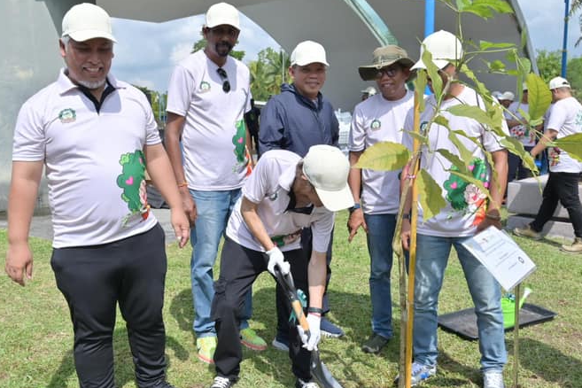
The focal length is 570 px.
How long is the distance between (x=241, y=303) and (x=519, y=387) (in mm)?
1583

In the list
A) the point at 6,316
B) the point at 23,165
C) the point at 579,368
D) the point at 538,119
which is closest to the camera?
the point at 538,119

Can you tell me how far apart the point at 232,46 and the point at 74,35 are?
130 cm

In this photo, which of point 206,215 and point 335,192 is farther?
point 206,215

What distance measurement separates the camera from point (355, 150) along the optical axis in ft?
11.9

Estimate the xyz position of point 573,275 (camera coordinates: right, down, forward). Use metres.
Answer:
(2.63, 0.75, 5.14)

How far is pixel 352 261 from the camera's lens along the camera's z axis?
5.65m

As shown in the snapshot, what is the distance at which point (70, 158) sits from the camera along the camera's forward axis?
2421 mm

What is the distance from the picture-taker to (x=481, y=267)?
2.82 metres

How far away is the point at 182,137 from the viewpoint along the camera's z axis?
11.5ft

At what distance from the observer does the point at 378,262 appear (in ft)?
11.6

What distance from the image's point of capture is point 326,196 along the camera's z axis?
2.41 m

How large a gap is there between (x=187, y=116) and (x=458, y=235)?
170 cm

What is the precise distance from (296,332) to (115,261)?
962mm

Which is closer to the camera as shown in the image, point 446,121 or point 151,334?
point 446,121

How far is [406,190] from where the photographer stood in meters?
2.14

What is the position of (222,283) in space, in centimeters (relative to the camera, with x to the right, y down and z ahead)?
(-35, 46, 292)

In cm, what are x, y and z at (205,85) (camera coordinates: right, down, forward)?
(-50, -63, 337)

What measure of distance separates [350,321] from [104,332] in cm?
199

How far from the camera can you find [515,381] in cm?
217

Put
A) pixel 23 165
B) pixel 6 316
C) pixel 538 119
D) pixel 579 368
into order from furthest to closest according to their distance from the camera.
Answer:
1. pixel 6 316
2. pixel 579 368
3. pixel 23 165
4. pixel 538 119

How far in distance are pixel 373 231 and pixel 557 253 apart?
3.34 metres

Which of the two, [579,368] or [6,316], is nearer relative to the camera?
[579,368]
